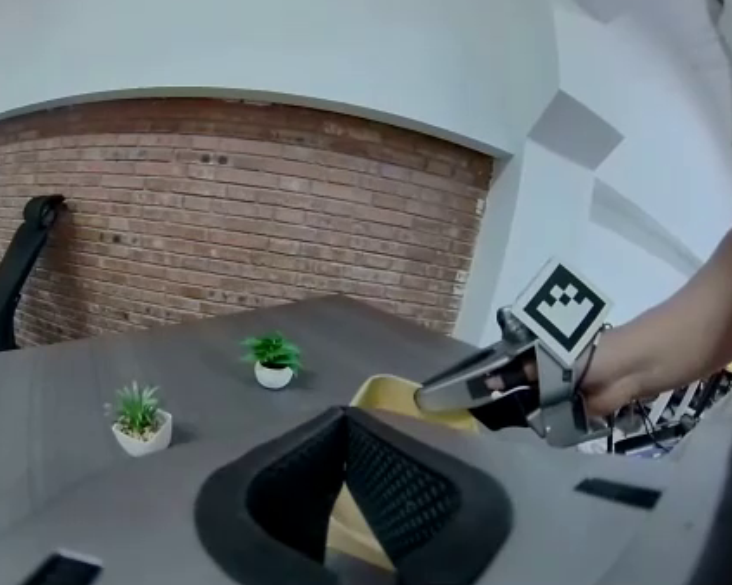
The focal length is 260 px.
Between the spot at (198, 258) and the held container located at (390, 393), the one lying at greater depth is the spot at (198, 258).
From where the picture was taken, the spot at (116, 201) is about seven hundred fifty-four millimetres away.
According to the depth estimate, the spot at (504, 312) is two hundred fifty-seven millimetres from the camera.
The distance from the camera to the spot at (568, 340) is one hundred seventy-six millimetres.
